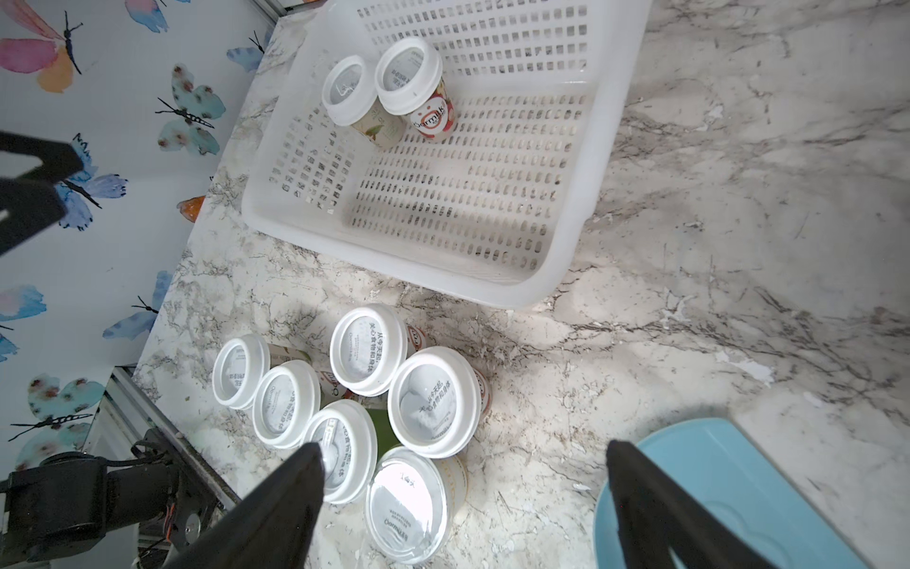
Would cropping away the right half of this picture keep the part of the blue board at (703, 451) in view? no
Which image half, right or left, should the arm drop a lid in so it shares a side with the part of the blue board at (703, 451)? right
